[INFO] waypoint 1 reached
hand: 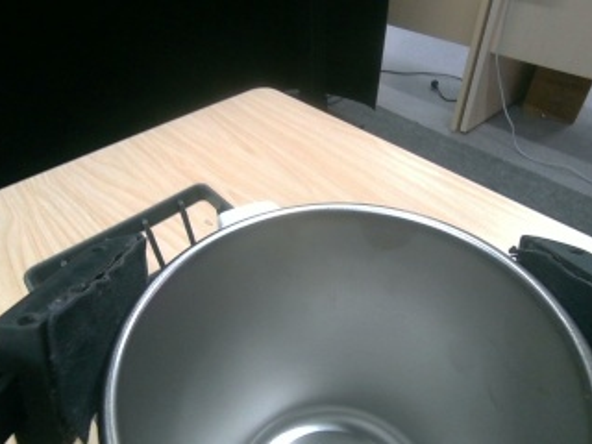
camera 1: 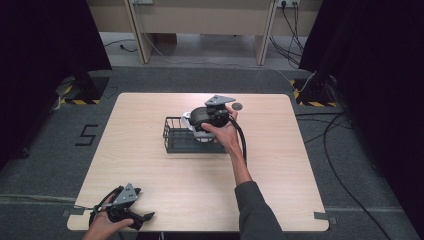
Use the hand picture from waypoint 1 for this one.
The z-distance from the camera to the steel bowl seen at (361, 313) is 0.10 m.
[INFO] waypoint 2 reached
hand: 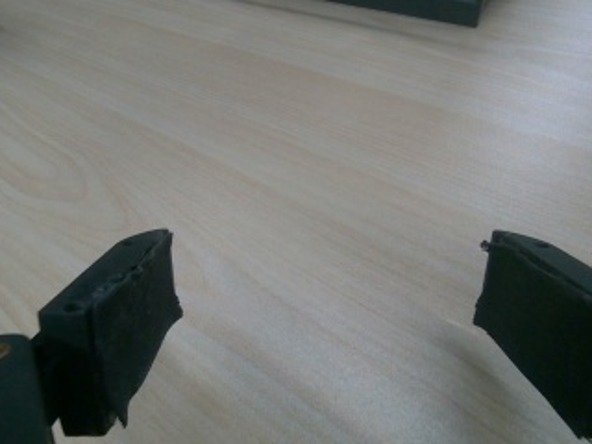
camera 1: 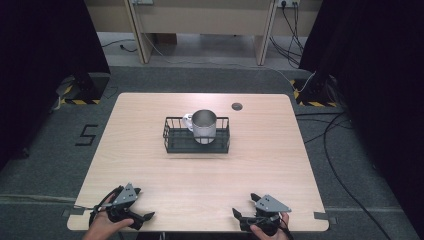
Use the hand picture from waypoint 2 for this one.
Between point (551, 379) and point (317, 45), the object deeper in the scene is point (317, 45).
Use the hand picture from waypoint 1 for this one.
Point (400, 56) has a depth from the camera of 2.33 m.
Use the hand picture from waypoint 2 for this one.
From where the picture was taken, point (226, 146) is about 0.18 m away.
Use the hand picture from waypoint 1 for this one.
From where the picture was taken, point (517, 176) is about 1.47 m away.
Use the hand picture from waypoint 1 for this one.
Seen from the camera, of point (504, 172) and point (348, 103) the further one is point (348, 103).
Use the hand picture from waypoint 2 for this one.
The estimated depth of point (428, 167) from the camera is 0.16 m.
